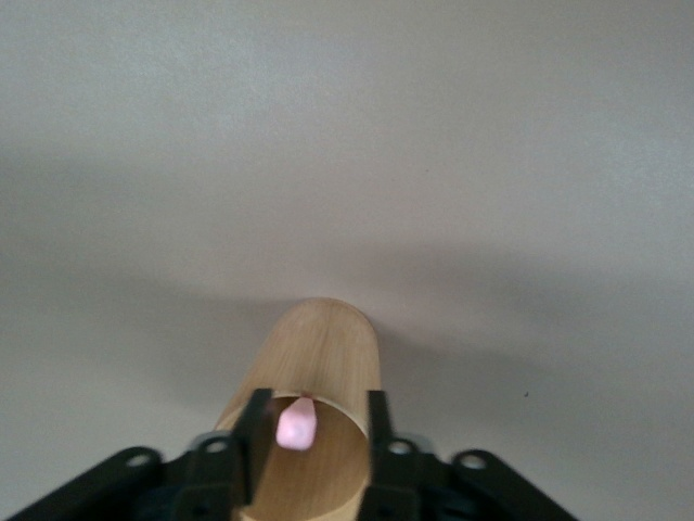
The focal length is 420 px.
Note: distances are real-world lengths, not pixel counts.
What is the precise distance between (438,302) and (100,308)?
0.24 meters

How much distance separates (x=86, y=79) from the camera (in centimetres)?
26.8

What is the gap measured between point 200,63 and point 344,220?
13.5 centimetres

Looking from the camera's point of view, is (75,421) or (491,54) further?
(75,421)

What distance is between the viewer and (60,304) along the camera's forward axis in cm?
30.6

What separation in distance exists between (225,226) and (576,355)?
0.27 metres

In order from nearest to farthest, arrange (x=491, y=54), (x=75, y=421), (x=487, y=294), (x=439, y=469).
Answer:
(x=439, y=469)
(x=491, y=54)
(x=487, y=294)
(x=75, y=421)

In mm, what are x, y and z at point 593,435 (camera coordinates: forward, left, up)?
(314, -184, -131)

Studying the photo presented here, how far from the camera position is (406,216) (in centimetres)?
28.0

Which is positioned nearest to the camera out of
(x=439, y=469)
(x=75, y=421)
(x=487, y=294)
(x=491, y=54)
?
(x=439, y=469)

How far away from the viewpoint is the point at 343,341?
236 millimetres

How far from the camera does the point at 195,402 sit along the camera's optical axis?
0.32 m

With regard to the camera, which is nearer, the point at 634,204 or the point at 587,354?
the point at 634,204

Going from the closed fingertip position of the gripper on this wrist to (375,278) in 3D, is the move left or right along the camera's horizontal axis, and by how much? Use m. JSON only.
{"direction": "right", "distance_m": 0.029}

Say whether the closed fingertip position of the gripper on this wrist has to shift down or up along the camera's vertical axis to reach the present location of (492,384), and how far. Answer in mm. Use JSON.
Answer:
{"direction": "down", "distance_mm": 30}

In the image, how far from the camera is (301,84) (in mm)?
263

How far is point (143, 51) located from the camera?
0.26 meters

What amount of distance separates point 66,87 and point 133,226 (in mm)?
97

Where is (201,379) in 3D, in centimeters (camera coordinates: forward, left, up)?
(31.6, 11.2, -8.8)

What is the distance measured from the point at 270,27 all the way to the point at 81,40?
12.1cm

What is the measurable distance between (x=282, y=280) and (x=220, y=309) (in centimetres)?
5.1

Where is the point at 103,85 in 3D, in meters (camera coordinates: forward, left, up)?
(0.268, 0.159, 0.114)

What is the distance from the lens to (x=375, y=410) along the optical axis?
13.9 cm

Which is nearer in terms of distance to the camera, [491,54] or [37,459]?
[491,54]

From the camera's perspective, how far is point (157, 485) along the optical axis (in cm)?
10.6

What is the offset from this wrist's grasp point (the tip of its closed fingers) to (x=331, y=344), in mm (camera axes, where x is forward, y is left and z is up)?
(62, -1, 16)

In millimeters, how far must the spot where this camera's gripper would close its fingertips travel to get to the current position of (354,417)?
14
